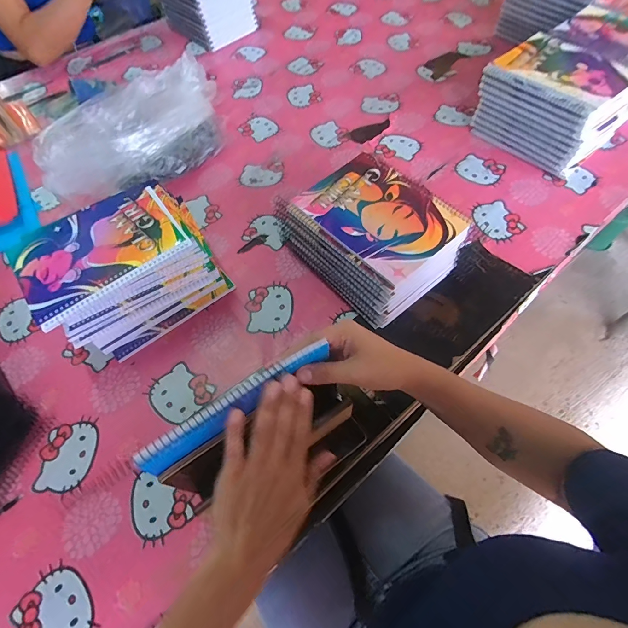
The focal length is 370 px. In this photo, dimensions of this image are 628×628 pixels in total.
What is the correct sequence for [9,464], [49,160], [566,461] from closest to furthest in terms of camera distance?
1. [566,461]
2. [9,464]
3. [49,160]

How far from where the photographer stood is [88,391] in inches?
19.94

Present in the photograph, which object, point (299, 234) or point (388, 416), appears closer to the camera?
point (388, 416)

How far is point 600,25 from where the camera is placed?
70.6 cm

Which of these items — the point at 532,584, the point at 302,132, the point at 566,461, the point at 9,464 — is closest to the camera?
the point at 532,584

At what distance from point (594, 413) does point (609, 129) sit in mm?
1052

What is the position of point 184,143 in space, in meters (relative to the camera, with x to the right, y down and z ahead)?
(-0.240, -0.315, 0.682)

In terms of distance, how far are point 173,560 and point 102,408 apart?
0.696 feet

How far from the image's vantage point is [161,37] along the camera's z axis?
40.24 inches

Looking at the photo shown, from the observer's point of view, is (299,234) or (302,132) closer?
(299,234)

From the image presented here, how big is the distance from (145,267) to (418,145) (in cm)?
56.3

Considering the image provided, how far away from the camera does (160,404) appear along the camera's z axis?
49.3 cm

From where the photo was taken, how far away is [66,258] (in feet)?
1.568

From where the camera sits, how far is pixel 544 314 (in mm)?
1548

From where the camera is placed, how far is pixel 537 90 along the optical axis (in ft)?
2.008

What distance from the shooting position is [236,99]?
0.842m

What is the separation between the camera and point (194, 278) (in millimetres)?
513

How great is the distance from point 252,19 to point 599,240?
137.8 cm

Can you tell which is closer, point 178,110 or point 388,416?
point 388,416

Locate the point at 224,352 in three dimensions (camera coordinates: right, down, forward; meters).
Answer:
(-0.127, 0.055, 0.524)

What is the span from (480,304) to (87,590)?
1.992ft

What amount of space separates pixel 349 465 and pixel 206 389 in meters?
0.212

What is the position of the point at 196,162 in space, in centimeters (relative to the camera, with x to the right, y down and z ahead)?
(-22.4, -28.9, 70.6)
